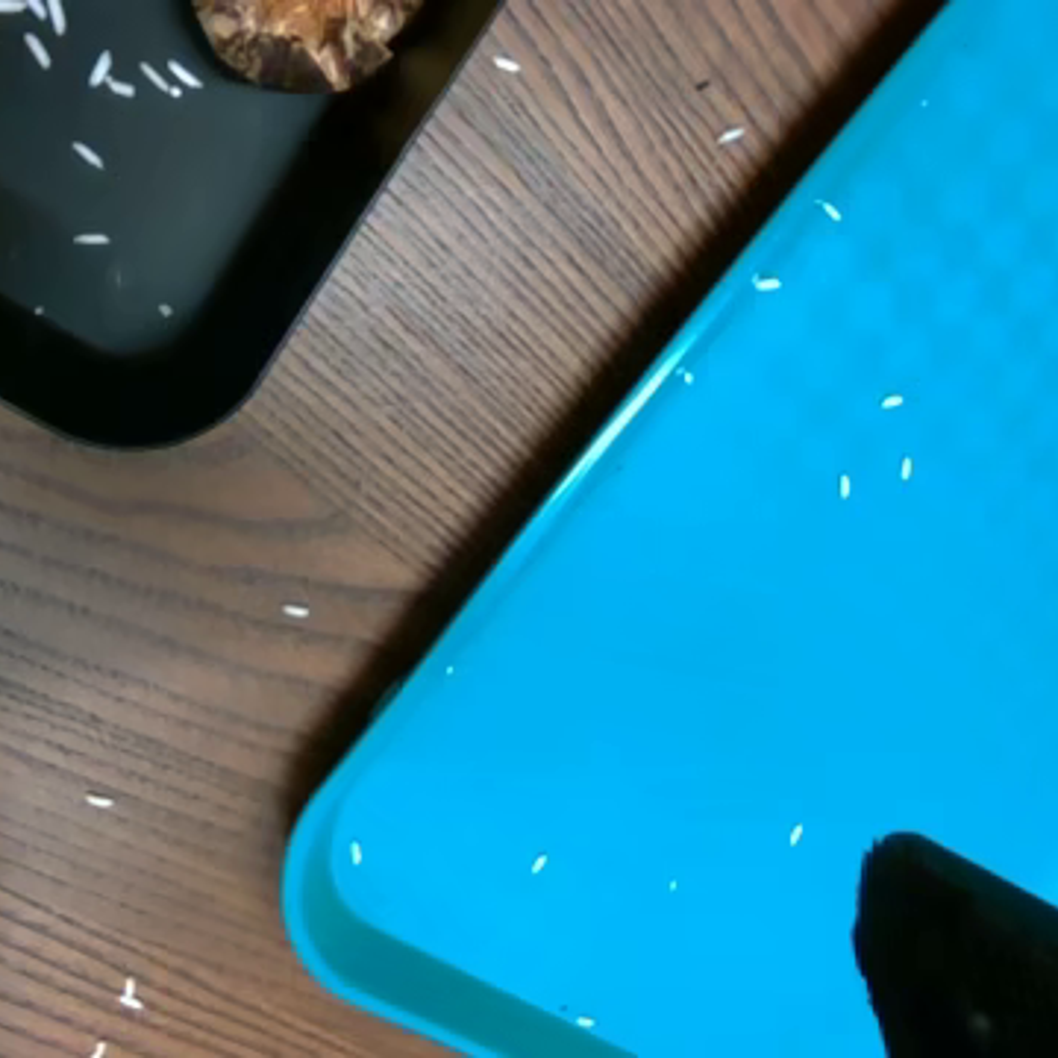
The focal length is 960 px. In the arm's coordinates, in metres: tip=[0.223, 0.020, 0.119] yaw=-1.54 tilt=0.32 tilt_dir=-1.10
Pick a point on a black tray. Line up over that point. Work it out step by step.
Black tray: at (139, 371)
Spot straight below the gripper: (235, 508)
Offset right in the image ≈ -0.018 m
Offset up in the image ≈ 0.032 m
Image right, in the arm's axes = (cos(yaw), sin(yaw)) = (cos(-1.54), sin(-1.54)) = (0.031, -1.000)
Image up, in the arm's axes = (-sin(yaw), cos(yaw)) = (1.000, 0.031)
Move = offset right × image right + offset up × image up = -0.018 × (0.031, -1.000) + 0.032 × (1.000, 0.031) = (0.031, 0.019) m
Goal = tip + move = (0.223, 0.020) + (0.031, 0.019) = (0.254, 0.039) m
Distance to move = √(0.031² + 0.019²) = 0.036 m
Lined up before the move (within 0.02 m)? 0.036 ≥ 0.02, so no
